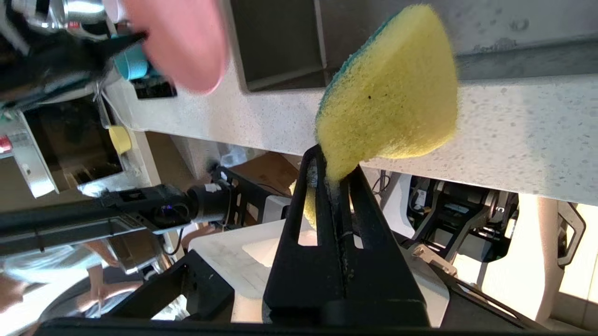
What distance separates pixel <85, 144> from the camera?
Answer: Approximately 51.5 in
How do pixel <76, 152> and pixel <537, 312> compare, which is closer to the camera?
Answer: Pixel <537, 312>
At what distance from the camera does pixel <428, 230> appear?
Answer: Approximately 39.1 in
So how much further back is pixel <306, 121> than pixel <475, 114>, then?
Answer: Approximately 6.7 in
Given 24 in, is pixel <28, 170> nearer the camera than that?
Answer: No
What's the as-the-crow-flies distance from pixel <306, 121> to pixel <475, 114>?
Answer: Approximately 9.0 in
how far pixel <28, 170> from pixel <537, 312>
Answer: Approximately 74.1 in
